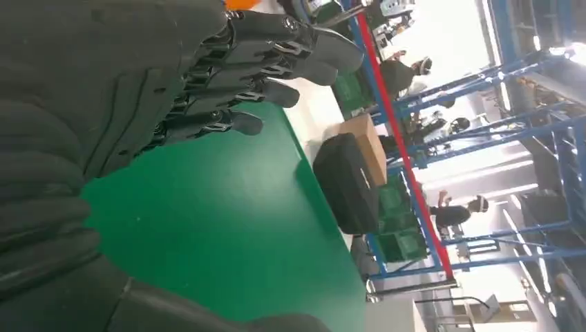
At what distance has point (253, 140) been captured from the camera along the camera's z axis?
1.901ft

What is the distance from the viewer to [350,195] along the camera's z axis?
82.2cm

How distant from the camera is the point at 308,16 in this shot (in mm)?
1031

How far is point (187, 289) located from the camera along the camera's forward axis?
33.4 cm

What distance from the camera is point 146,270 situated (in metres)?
0.296

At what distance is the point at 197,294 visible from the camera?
1.124 ft
